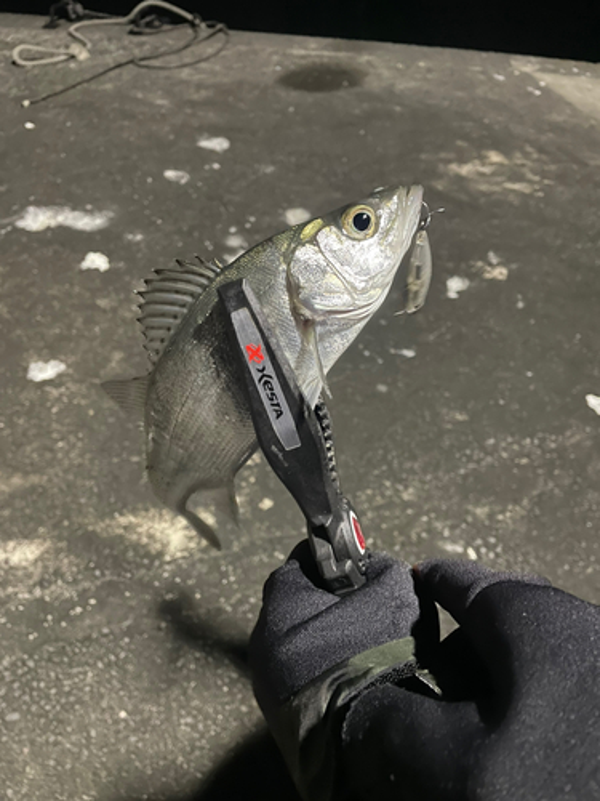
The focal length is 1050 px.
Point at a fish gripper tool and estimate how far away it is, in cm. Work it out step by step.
Location: (295, 439)
Edge pixels: (231, 282), (356, 587)
Span in the image = √((356 - 231)² + (587 - 282)²) = 330 px
Real span ≈ 15.0 cm
Depth = focal length · real span / span in the image = 1050 · 15.0 / 330 = 47.7 cm
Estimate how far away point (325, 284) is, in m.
0.46
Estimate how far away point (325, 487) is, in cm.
49.7
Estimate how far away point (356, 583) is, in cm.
53.8
